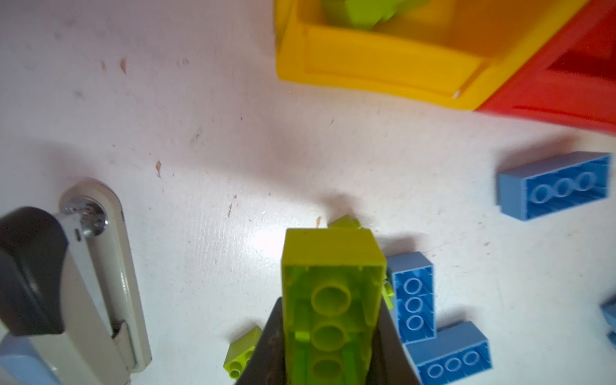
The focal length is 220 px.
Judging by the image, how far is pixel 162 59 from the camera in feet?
0.460

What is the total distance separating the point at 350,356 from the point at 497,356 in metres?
0.242

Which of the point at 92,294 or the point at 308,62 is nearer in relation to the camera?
the point at 308,62

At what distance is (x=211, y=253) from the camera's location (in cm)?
17.1

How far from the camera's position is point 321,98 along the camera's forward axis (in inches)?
5.96

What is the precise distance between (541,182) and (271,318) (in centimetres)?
20.3

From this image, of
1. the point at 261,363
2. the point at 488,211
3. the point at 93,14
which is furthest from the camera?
the point at 488,211

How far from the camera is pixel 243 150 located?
0.156 metres

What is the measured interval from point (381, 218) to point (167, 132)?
0.169 metres

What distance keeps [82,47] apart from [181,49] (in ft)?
0.198

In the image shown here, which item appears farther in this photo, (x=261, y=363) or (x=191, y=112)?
(x=191, y=112)

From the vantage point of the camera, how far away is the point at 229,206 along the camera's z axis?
16.4 cm

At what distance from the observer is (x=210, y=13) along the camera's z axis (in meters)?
0.136

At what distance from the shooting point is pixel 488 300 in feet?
0.652

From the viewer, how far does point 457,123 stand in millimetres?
161

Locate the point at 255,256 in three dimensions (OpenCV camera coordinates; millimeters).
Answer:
(-44, 51, 174)

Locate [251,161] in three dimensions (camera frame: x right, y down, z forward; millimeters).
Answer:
(-43, -19, 158)

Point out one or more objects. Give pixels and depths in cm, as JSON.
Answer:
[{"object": "lime green lego", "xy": [331, 253], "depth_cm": 6.9}]
